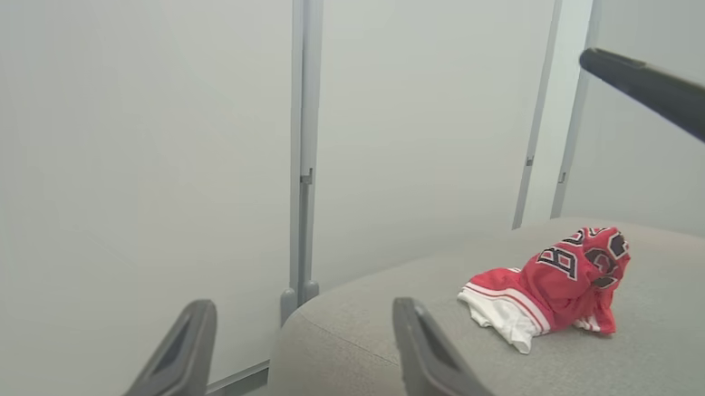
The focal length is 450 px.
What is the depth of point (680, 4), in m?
0.92
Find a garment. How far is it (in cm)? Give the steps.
Location: (552, 287)
Edge pixels: (490, 328), (627, 267)
Apparent span = √((627 − 490)² + (328 − 267)²) = 150 px
Actual span ≈ 17.0 cm
Depth = focal length × actual span ÷ apparent span = 450 × 17.0 ÷ 150 = 51.0 cm
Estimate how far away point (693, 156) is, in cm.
100.5
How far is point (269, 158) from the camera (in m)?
0.82
